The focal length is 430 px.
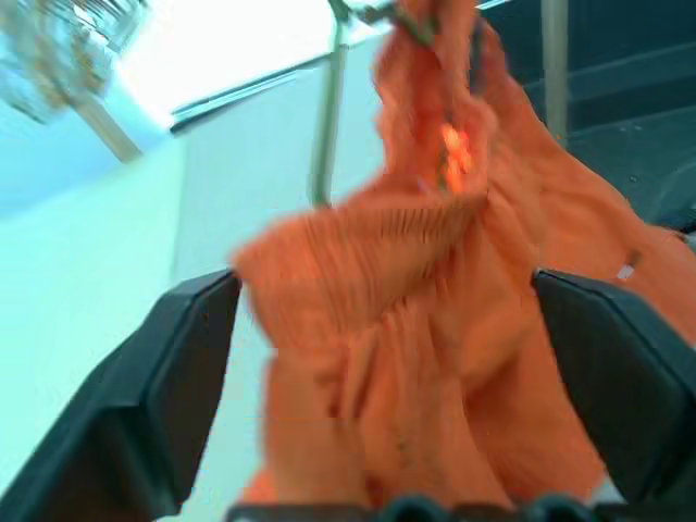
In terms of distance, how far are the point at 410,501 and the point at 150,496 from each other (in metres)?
0.04

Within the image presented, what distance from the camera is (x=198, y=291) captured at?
8.4cm

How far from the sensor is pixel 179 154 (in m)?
0.76

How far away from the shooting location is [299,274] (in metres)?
0.10

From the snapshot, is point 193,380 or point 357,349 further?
point 357,349

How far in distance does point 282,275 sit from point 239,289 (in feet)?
0.04

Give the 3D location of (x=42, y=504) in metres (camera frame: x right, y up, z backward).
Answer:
(-0.037, -0.029, -0.051)

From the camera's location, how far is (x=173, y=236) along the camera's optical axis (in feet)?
1.89

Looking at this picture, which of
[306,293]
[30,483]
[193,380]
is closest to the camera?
[30,483]

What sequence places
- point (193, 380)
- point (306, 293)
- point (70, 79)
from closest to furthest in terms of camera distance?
1. point (193, 380)
2. point (306, 293)
3. point (70, 79)

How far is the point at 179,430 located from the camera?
7.1 cm

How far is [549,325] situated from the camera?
0.10m

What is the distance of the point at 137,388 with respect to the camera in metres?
0.06

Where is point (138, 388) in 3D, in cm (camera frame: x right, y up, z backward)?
(-3.1, -1.9, -6.3)

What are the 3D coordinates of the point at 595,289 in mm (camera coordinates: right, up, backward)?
(49, -6, -85)

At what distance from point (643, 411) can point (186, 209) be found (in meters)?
0.62

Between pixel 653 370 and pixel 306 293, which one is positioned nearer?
pixel 653 370

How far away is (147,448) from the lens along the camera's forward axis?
0.07m

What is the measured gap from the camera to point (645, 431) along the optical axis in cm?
6.9

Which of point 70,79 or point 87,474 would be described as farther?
point 70,79

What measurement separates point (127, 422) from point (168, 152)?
813mm
